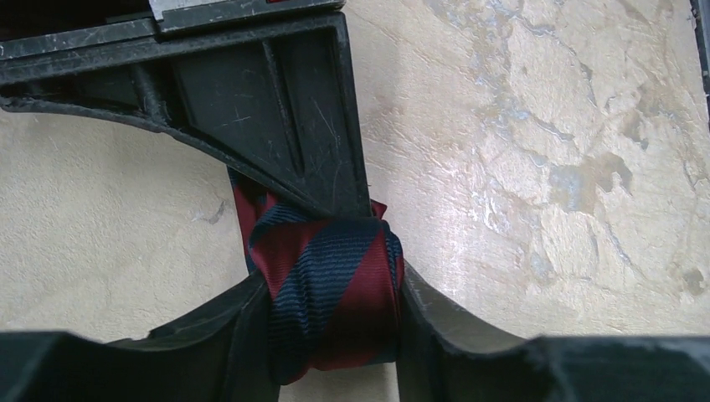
Can you tell if the point at column 251, row 21 is closer to the camera than the point at column 299, row 151?
(A) Yes
(B) No
Answer: (A) Yes
what is distance of the point at column 549, row 323 to the camera
(A) 87 mm
(B) 166 mm
Answer: (B) 166 mm
What's the camera depth reading for the point at column 420, row 25?
(A) 420 mm
(B) 910 mm
(C) 1976 mm
(D) 193 mm
Answer: (D) 193 mm
Give the 3D distance separating the point at column 420, row 25 and the point at column 299, row 151.
(A) 60 mm
(B) 118 mm
Answer: (B) 118 mm
Give me the depth of the point at column 485, row 260.
(A) 82 mm
(B) 169 mm
Answer: (B) 169 mm
Say the depth of the point at column 448, row 86.
(A) 371 mm
(B) 187 mm
Answer: (B) 187 mm
